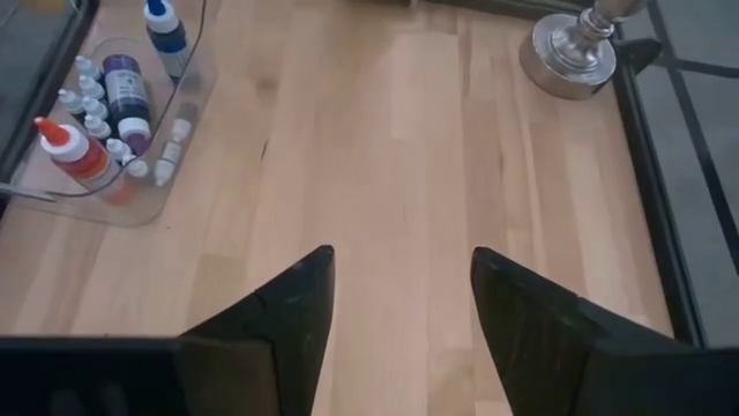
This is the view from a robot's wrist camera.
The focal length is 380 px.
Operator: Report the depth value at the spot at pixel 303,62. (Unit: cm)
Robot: approx. 48.0 centimetres
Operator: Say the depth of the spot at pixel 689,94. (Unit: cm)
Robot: approx. 179.0 centimetres
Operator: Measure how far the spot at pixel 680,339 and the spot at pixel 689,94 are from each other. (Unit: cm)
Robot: approx. 195.2 centimetres
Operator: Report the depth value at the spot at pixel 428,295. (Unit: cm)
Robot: approx. 39.4 centimetres
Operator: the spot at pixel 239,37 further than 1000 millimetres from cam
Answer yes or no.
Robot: no
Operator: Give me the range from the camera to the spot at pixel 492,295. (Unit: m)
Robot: approx. 0.098 metres
